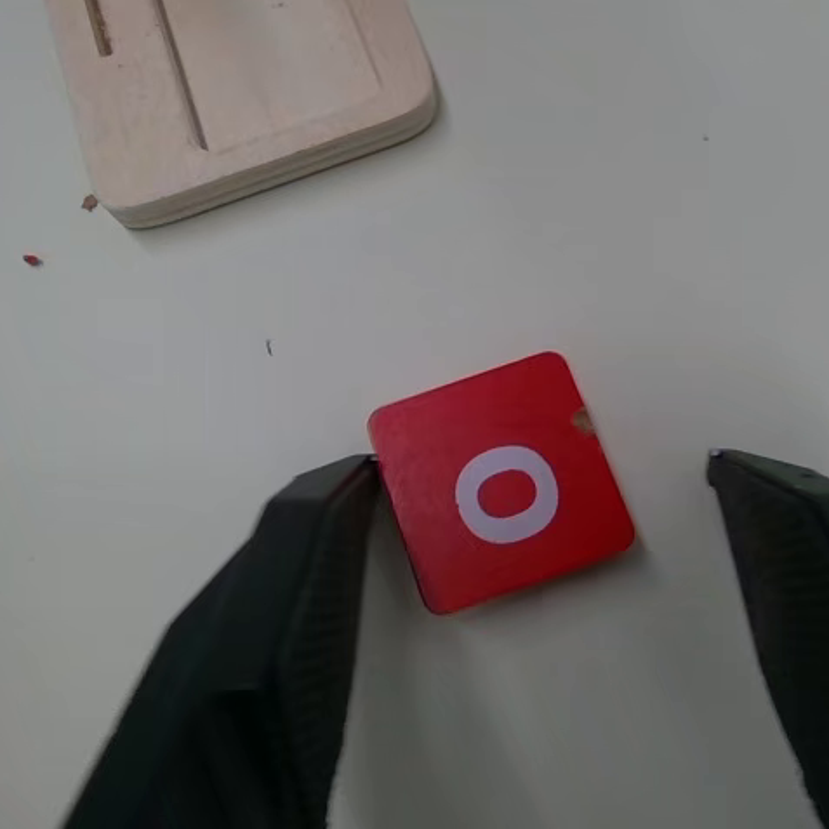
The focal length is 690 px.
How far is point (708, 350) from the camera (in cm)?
11.4
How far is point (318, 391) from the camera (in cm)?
11.4
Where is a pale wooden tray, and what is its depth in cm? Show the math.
Location: (211, 99)
Opposite edges: (78, 116), (415, 33)
Size in pixels = √((415 − 78)² + (116 − 33)²) = 347 px
Real size ≈ 6.2 cm
Depth = focal length × real size ÷ size in pixels = 690 × 6.2 ÷ 347 = 12.3 cm
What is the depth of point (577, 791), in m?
0.094
